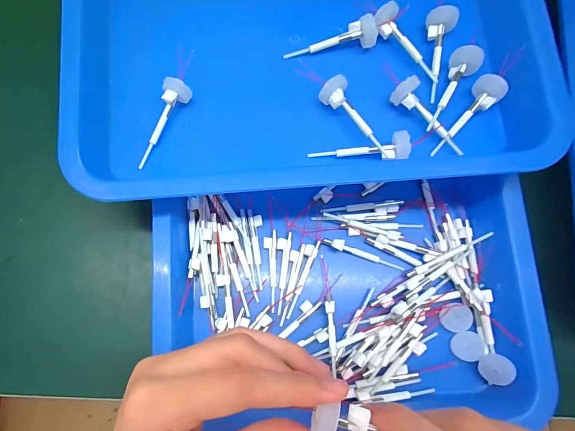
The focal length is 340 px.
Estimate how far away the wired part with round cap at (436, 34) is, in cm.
24.7
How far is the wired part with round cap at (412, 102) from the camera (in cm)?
24.0
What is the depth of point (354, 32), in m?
0.244
